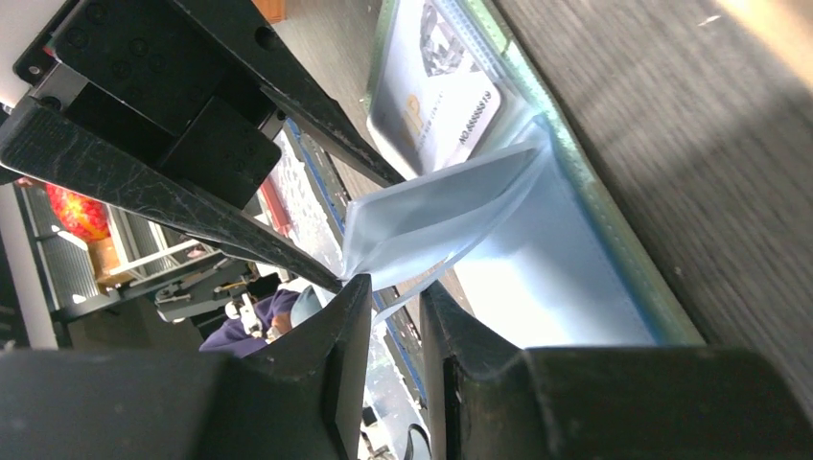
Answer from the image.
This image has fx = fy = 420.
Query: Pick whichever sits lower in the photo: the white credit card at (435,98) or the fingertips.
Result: the fingertips
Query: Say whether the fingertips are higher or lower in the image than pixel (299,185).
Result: lower
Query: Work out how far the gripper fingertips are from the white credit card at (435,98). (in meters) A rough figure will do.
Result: 0.07 m
